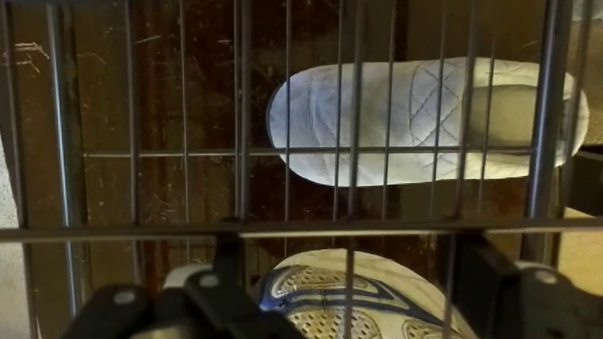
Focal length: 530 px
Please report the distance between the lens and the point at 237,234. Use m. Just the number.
0.146
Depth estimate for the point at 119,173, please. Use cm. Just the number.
43.9
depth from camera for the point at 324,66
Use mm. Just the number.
423
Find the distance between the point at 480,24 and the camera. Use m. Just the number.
0.453
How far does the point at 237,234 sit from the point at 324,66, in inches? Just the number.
11.7
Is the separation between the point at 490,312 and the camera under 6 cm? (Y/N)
N
